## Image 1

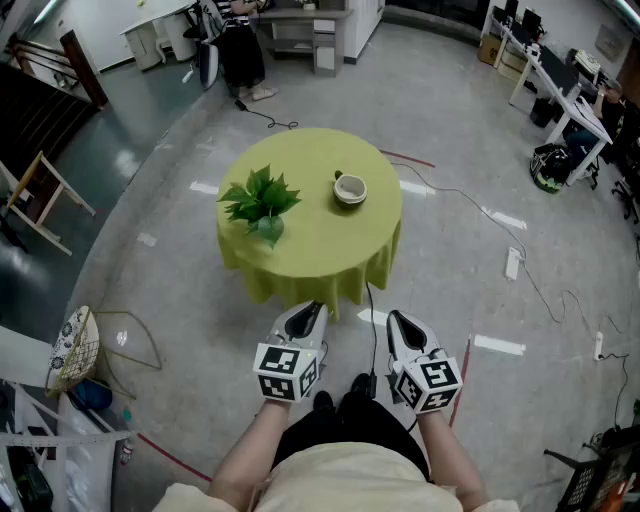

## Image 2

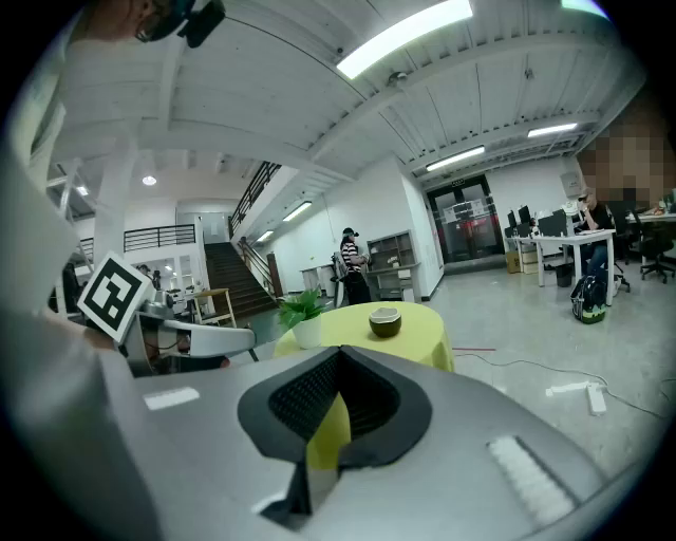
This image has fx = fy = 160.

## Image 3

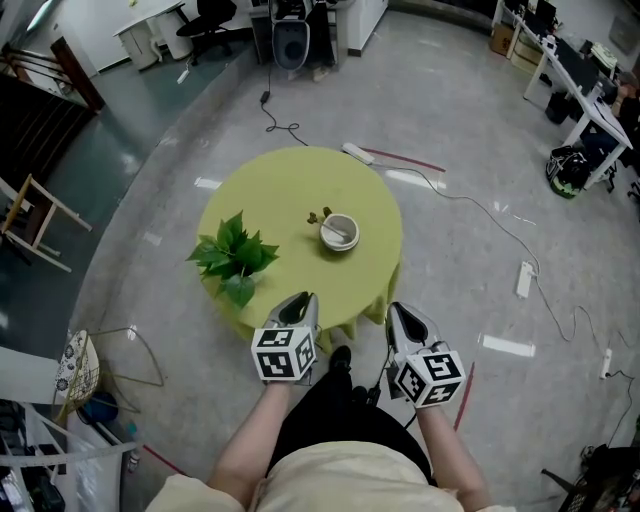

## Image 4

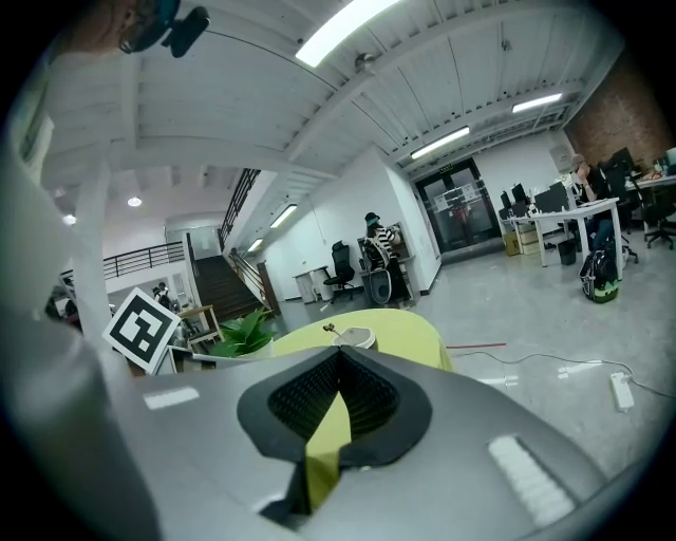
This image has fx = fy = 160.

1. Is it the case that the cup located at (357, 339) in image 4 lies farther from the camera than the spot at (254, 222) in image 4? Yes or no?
no
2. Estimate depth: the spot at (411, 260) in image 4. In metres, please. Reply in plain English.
Maybe 2.4 metres.
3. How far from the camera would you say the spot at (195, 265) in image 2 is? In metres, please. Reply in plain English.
I'd estimate 2.8 metres.
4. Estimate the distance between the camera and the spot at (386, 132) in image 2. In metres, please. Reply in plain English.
Maybe 2.0 metres.
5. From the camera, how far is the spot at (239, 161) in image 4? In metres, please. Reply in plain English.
Roughly 1.6 metres from the viewpoint.
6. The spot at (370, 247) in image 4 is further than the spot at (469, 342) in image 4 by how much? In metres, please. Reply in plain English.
Roughly 1.1 metres farther from the camera.
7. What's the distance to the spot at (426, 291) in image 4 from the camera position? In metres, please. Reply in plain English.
Roughly 2.4 metres from the viewpoint.
